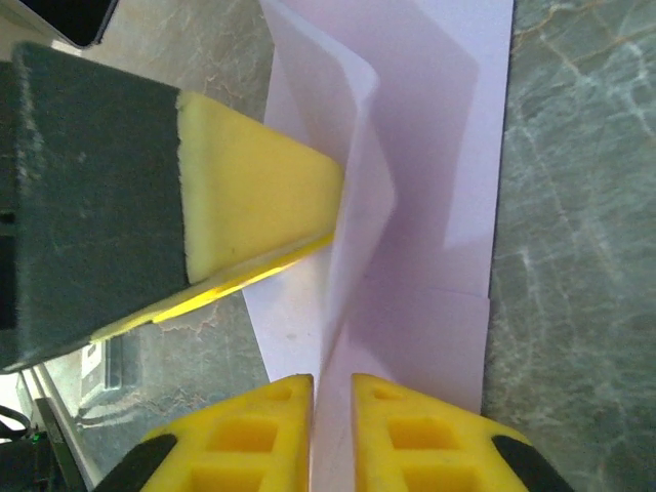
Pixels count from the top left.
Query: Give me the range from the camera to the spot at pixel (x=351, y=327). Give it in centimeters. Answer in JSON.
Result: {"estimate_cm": 11.2}
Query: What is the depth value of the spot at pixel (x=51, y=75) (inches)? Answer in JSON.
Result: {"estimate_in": 2.9}
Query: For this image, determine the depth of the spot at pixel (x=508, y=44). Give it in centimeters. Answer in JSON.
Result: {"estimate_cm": 8.9}
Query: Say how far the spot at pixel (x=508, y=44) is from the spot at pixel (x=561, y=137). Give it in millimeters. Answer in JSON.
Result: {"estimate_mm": 26}
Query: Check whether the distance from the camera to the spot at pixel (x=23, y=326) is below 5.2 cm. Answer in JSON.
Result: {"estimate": false}
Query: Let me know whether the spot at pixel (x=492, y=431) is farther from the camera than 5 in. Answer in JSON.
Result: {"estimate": false}
